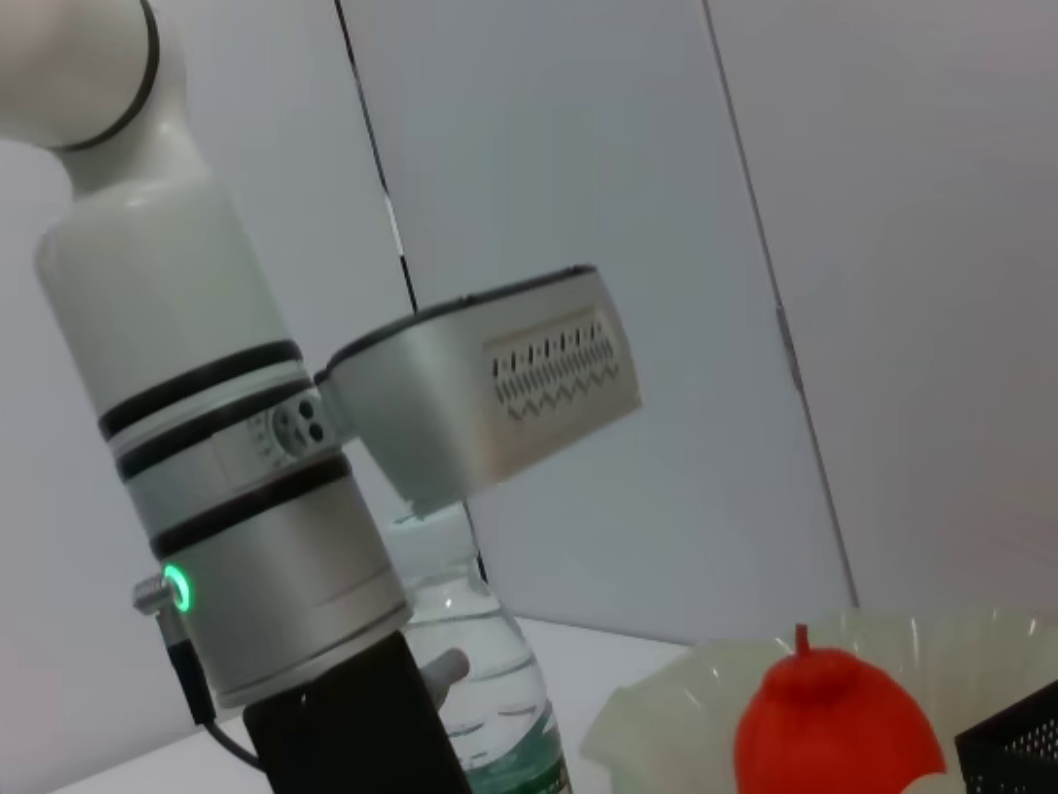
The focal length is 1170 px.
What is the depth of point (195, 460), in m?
0.315
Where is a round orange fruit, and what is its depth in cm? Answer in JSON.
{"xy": [833, 724], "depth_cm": 48.6}
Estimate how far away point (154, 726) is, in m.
0.889
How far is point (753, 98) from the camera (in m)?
0.640
